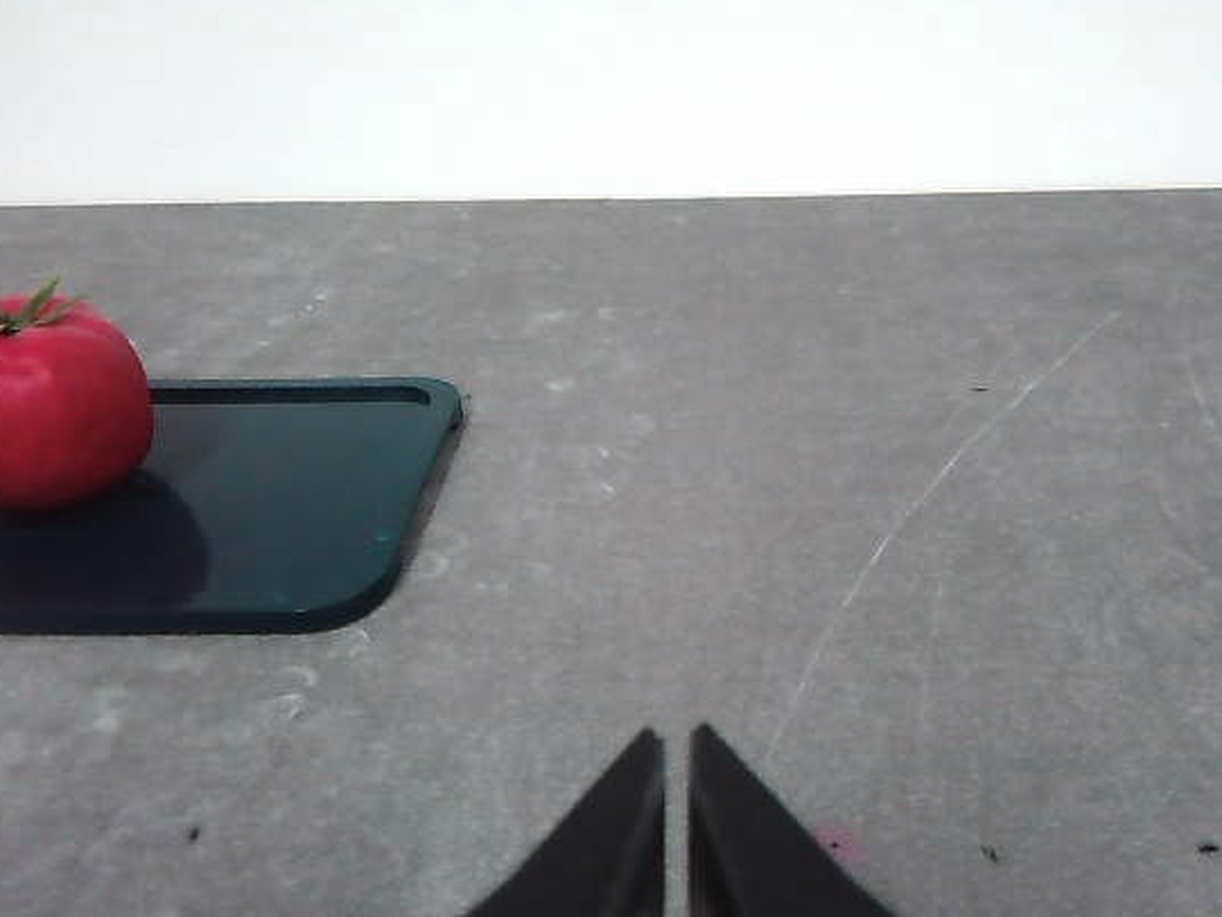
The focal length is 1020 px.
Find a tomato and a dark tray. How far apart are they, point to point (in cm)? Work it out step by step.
Tomato: pixel (44, 418), depth: about 33.6 cm
Dark tray: pixel (263, 518), depth: about 36.4 cm
Gap across the image: about 6.9 cm
Depth gap = 36.4 - 33.6 = 2.8 cm
Distance = sqrt(gap across the image^2 + depth gap^2) = sqrt(6.9^2 + 2.8^2) = 7.4 cm
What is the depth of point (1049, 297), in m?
0.528
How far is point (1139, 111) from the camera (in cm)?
64.9
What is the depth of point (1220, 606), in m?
0.320
